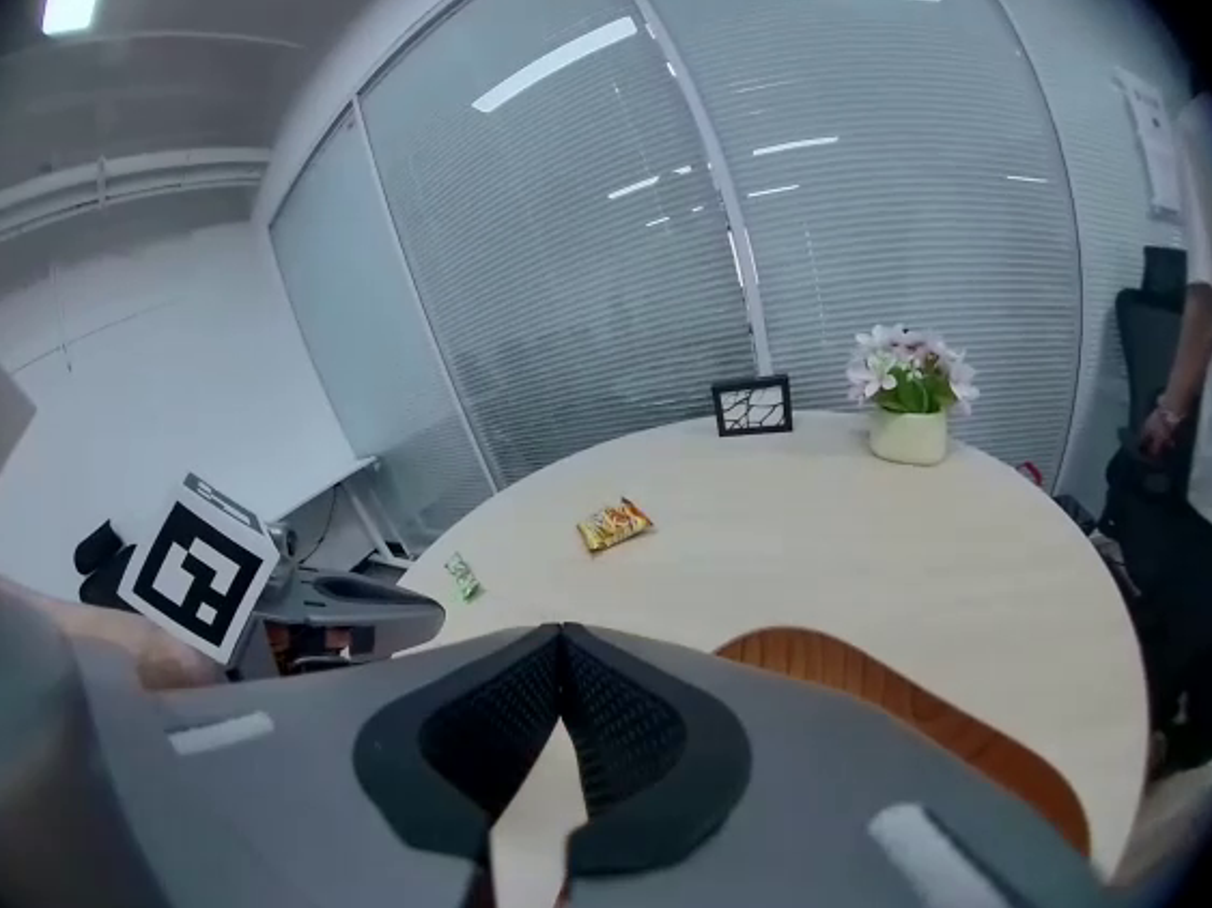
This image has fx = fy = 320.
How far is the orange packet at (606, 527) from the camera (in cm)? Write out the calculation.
Physical size ≈ 9.0 cm
Opposite edges: (581, 539), (640, 512)
Size in the image = √((640 − 581)² + (539 − 512)²) = 65 px
Depth = focal length × physical size ÷ size in the image = 320 × 9.0 ÷ 65 = 44.3 cm
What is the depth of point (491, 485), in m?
1.40
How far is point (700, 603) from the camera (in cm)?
30.7
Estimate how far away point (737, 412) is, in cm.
61.5
